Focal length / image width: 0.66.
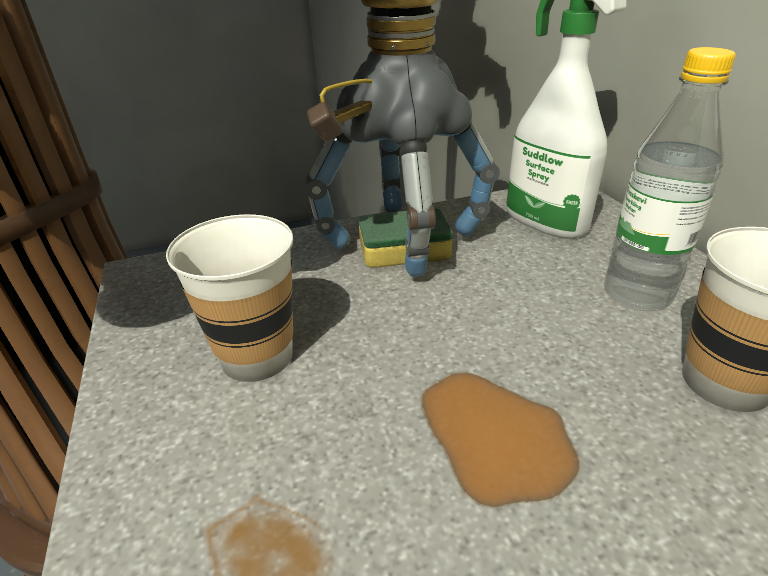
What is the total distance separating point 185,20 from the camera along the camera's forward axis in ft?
6.57

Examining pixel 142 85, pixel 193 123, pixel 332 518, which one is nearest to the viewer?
pixel 332 518

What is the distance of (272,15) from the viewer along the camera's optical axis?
6.857 feet

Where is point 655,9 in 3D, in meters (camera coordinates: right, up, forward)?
(0.291, 0.298, 0.553)

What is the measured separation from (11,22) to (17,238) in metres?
0.33

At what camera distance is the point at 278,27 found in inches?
83.47

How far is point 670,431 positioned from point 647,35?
44.1 centimetres

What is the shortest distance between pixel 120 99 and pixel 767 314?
2.32 metres

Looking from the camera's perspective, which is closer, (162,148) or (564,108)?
(564,108)

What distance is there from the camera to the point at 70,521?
1.056ft

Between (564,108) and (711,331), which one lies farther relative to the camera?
(564,108)

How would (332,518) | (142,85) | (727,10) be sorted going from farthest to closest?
(142,85)
(727,10)
(332,518)

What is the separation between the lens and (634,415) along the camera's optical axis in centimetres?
37.7

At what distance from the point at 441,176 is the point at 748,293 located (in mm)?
913

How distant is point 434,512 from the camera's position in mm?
319

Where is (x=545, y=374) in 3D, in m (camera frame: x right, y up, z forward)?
(0.129, -0.069, 0.413)

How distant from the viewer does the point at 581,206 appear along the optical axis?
1.832 feet

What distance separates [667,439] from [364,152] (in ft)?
5.10

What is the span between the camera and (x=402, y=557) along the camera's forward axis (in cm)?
29.7

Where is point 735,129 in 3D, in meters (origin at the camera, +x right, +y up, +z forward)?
(0.338, 0.152, 0.496)

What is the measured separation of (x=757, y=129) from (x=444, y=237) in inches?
11.93

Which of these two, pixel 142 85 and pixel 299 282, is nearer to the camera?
pixel 299 282

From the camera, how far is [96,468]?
1.160ft
